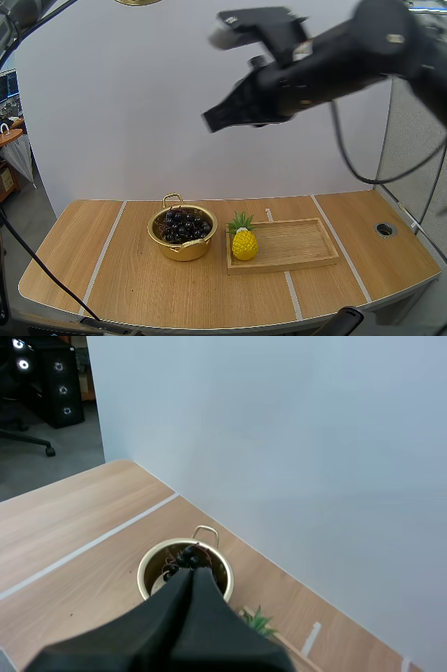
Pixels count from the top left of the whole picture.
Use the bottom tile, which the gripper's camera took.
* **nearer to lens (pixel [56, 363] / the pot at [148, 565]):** the pot at [148, 565]
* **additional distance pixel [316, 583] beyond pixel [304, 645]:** 8.0 cm
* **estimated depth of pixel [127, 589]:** 50.3 cm
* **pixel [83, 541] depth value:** 55.8 cm
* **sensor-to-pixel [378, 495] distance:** 42.3 cm
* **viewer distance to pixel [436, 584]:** 42.7 cm
